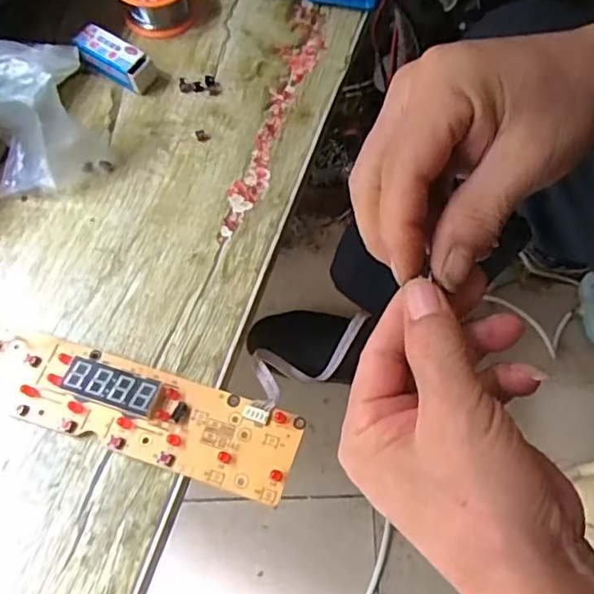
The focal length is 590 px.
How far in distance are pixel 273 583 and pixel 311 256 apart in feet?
1.478

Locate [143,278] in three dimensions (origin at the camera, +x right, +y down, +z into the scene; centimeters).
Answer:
(-9.0, -1.1, 35.5)

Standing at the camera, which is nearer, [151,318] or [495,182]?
[495,182]

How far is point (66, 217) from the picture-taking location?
37.5 centimetres

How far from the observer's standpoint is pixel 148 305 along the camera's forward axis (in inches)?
13.69

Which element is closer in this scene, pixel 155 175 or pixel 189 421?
pixel 189 421

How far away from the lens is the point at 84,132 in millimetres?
379

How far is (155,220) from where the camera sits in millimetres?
372

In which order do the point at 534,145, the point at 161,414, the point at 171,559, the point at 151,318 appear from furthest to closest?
the point at 171,559, the point at 151,318, the point at 161,414, the point at 534,145

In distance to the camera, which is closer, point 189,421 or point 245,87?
point 189,421

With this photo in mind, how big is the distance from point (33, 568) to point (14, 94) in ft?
0.820

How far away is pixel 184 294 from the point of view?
350 millimetres

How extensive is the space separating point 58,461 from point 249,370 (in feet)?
1.429

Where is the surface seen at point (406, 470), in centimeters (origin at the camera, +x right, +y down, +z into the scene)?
(4.3, 6.7, 22.7)

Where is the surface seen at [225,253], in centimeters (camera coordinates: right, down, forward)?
(-4.3, -2.7, 36.0)

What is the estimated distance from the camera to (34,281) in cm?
35.8

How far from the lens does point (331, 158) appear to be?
85.2 centimetres

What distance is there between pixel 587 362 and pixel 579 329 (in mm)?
47

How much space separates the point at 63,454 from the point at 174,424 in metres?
0.059

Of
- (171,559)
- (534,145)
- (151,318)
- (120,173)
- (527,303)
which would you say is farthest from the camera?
(527,303)

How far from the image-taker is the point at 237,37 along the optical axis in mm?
435

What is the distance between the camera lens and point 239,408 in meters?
0.314

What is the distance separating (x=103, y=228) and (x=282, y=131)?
5.19 inches
